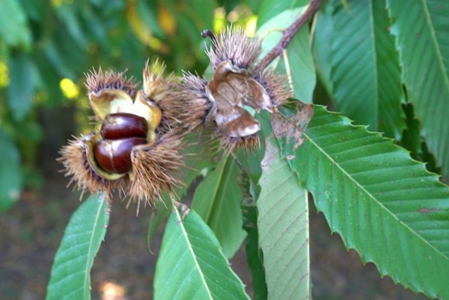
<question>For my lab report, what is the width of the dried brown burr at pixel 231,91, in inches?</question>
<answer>About 2.2 in</answer>
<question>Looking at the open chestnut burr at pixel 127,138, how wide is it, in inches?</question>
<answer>About 2.6 in</answer>
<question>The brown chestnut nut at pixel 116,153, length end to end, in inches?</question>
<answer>About 1.0 in</answer>
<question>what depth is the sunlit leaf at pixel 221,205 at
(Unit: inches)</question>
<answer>About 16.8 in</answer>
